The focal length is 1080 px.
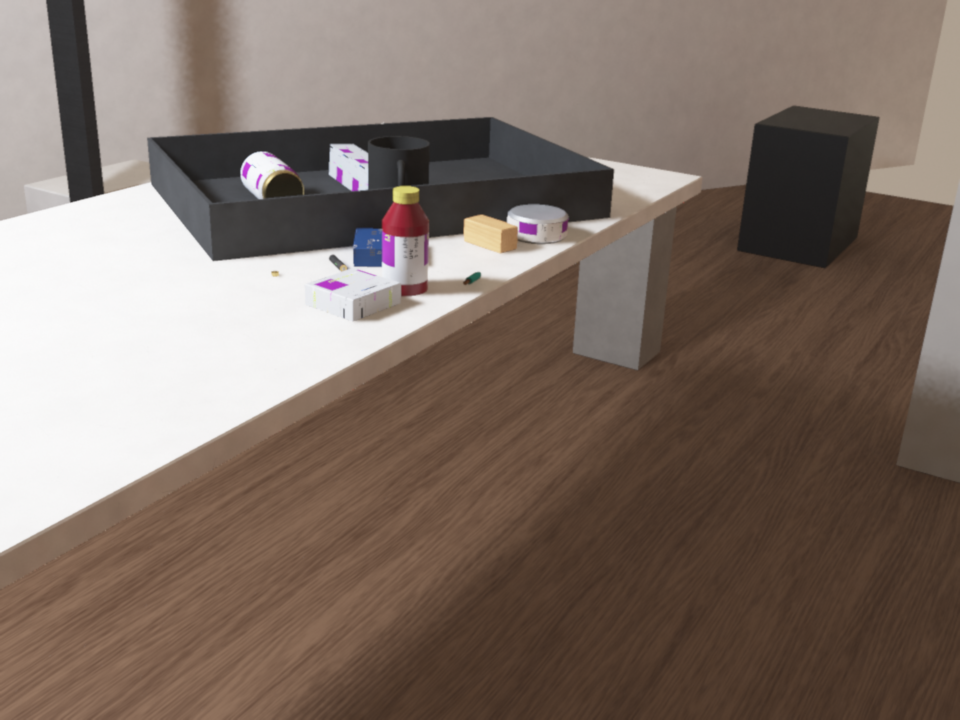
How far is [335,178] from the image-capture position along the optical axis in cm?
175.0

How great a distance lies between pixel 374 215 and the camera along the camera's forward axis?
144.9 centimetres

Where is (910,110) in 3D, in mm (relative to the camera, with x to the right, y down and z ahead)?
(2401, -1391, 6006)

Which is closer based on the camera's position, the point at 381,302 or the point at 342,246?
the point at 381,302

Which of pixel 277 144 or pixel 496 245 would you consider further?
pixel 277 144

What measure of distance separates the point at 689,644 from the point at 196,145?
1.337 m

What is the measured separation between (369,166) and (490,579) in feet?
3.609

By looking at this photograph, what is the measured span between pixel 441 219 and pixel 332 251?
16.6 centimetres

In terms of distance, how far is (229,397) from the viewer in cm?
101.8

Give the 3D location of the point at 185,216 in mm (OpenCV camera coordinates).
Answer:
(-407, -198, 1487)

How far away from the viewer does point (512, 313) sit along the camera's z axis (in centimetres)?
379.3

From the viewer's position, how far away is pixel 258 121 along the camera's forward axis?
4.237m

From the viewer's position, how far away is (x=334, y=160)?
1.747 meters

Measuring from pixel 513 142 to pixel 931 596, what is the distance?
137.0 centimetres

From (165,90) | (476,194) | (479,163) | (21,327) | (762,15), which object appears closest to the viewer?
(21,327)

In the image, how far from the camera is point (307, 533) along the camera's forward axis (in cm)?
247.1

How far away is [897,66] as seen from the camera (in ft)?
19.123
